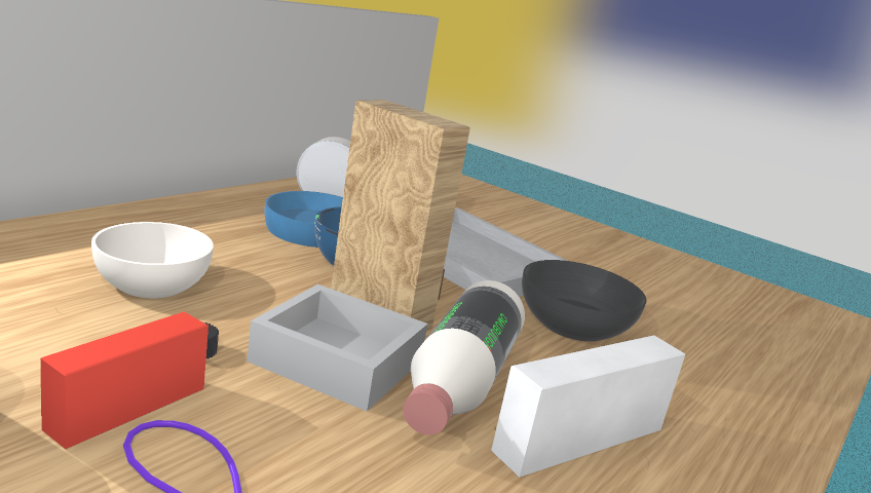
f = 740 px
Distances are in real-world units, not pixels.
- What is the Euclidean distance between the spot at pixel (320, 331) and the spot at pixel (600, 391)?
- 23 centimeters.
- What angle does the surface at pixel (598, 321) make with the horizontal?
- 79°.
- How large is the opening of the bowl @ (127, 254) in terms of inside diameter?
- 9 centimeters.
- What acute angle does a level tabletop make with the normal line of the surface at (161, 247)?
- 26°.
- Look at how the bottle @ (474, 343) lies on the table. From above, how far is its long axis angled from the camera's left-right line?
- 72°.
